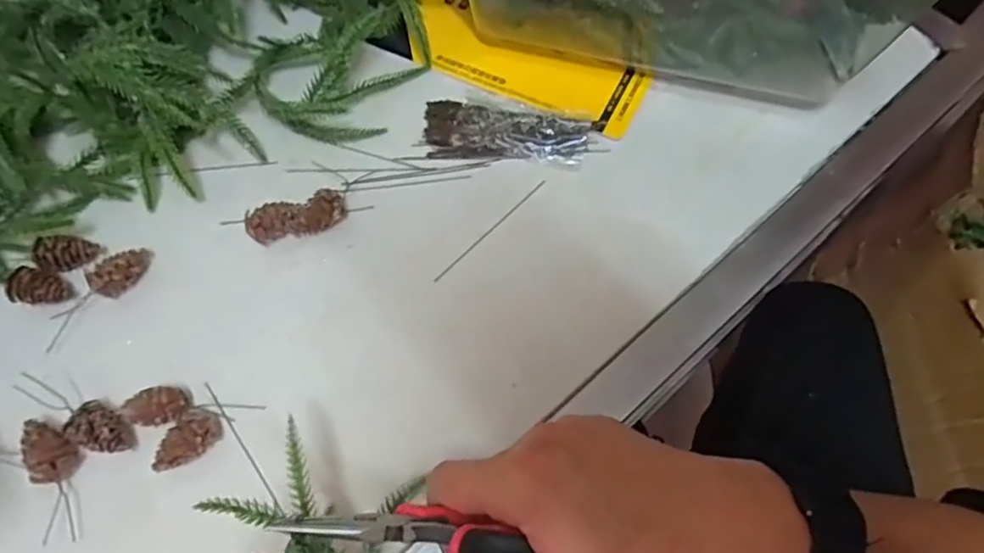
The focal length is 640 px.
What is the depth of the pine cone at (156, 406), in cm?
35.7
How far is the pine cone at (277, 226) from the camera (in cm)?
40.3
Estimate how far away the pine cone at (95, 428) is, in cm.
35.1
